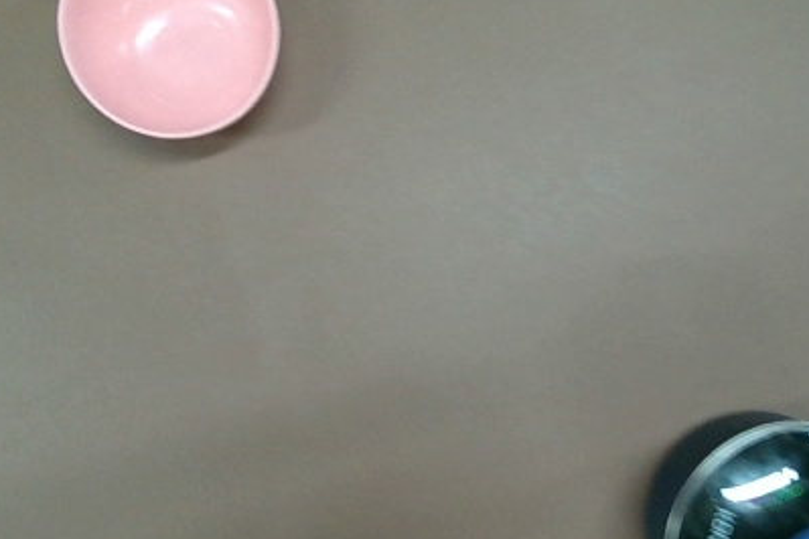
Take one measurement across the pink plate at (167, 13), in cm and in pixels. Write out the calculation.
Actual size ≈ 14.1 cm
Edge pixels: (59, 27), (278, 27)
Size in the image = 278 - 59 = 219 px
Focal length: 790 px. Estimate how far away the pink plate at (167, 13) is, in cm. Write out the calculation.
Distance from the camera = focal length · actual size / size in the image = 790 · 14.1 / 219 = 50.9 cm
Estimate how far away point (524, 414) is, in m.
0.58
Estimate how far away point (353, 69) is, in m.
0.55
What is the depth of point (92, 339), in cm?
56.5
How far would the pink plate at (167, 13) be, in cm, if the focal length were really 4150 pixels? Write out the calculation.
Distance from the camera = focal length · actual size / size in the image = 4150 · 14.1 / 219 = 267.2 cm
